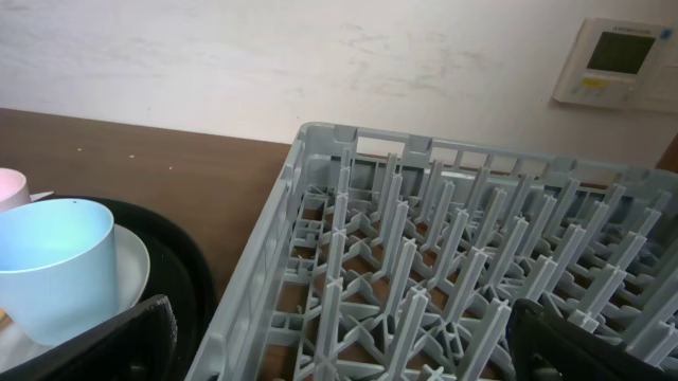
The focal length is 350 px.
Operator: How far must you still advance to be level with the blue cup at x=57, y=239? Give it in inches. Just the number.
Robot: 5.6
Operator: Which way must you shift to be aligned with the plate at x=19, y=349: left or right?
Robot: left
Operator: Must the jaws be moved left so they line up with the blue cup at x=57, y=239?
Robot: yes
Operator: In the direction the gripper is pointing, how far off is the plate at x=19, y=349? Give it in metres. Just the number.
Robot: 0.098
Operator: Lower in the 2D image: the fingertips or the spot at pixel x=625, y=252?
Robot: the fingertips
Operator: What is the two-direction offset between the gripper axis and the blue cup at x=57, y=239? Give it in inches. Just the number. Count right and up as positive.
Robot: (-8.2, -2.7)
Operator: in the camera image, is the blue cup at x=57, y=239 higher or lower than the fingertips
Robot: higher
